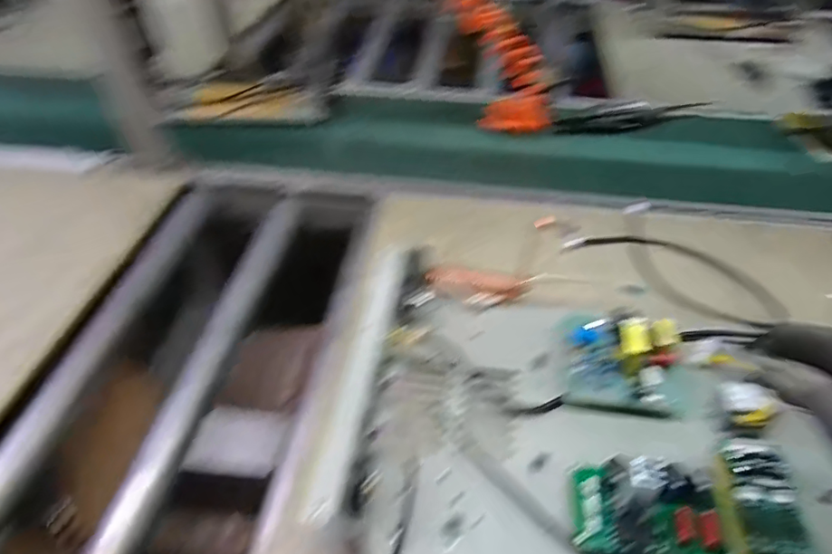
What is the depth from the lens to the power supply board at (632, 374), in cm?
59.8
